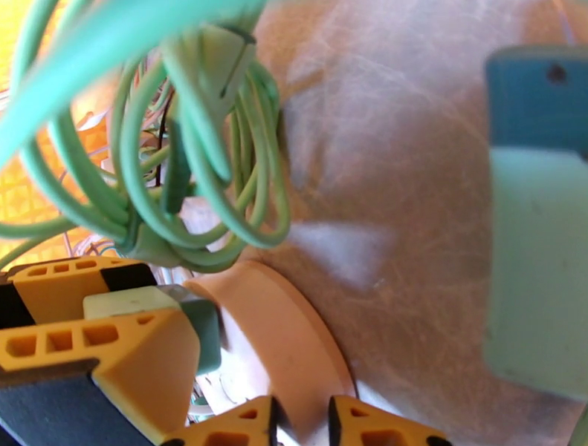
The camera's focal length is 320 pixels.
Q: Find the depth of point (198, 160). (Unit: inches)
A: About 2.4 in.
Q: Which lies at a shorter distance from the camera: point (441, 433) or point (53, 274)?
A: Point (441, 433).
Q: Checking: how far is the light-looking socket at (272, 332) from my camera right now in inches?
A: About 3.7 in.
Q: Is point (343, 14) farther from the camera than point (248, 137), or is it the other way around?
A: Point (248, 137).
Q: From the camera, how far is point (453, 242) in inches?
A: About 2.4 in.
